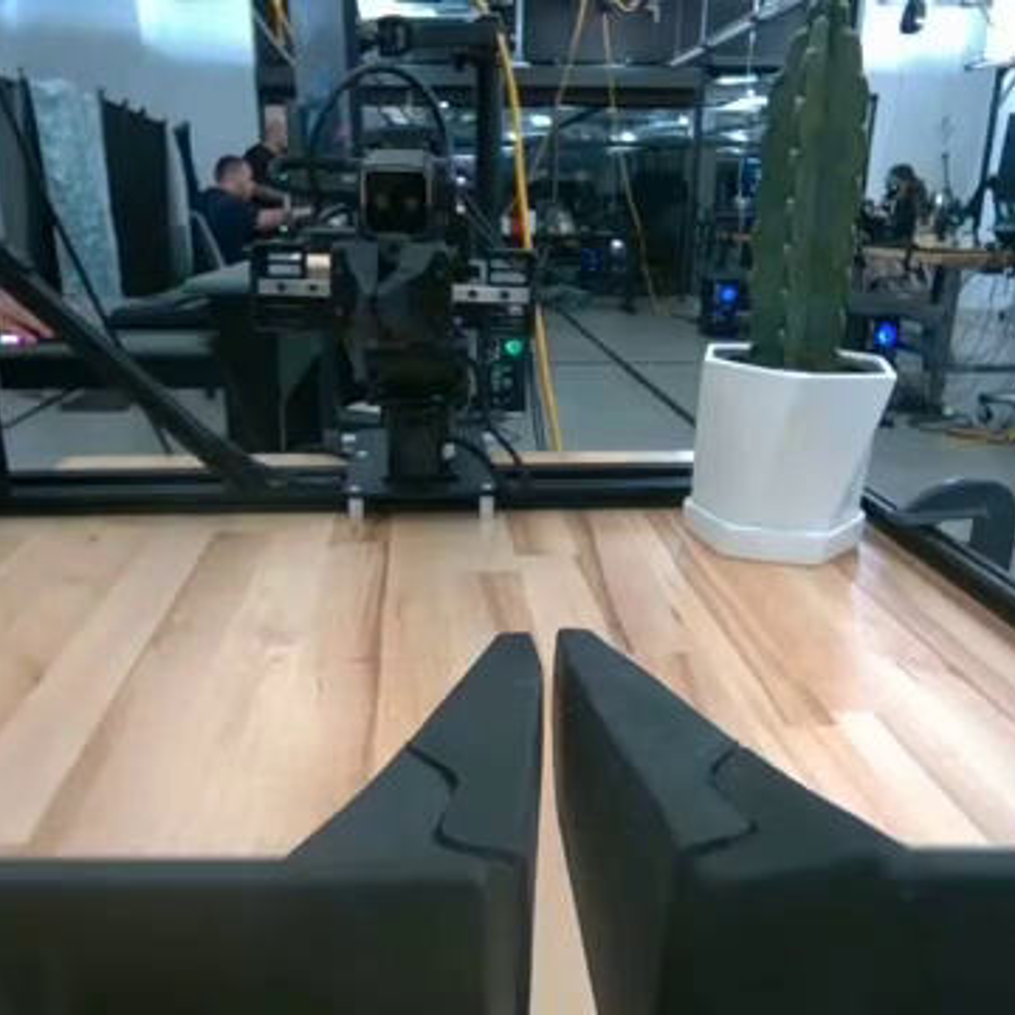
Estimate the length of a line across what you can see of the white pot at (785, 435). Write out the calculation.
Physical size ≈ 13.4 cm
Edges: (776, 559), (799, 374)
Apparent size = √((799 - 776)² + (559 - 374)²) = 186 px
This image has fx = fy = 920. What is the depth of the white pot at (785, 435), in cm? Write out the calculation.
Depth = focal length × physical size / apparent size = 920 × 13.4 / 186 = 66.3 cm
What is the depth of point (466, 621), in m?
0.57
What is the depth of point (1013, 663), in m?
0.51
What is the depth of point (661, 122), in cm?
584.5
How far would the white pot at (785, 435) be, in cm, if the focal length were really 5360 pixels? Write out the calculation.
Depth = focal length × physical size / apparent size = 5360 × 13.4 / 186 = 386.2 cm
